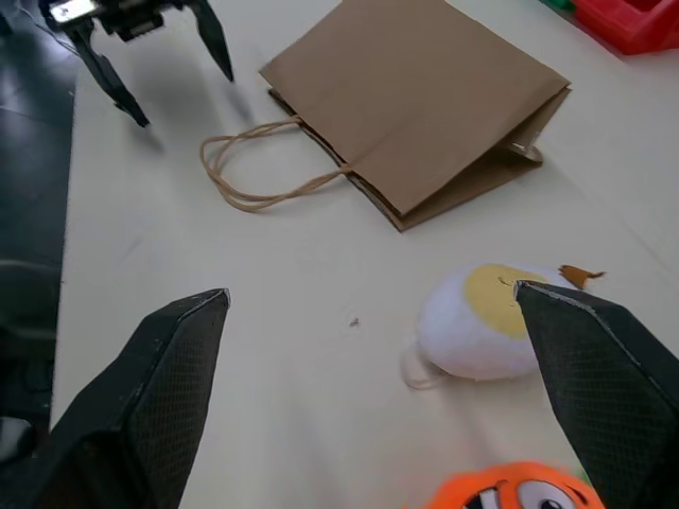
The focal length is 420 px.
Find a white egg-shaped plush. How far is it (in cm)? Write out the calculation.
Location: (472, 334)
Edges: (462, 377), (512, 264)
Size in the image = √((512 - 462)² + (377 - 264)²) = 124 px
Actual size ≈ 6.6 cm
Depth = focal length · actual size / size in the image = 420 · 6.6 / 124 = 22.4 cm
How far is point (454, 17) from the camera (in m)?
0.332
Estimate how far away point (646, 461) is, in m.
0.061
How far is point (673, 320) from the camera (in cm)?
26.4
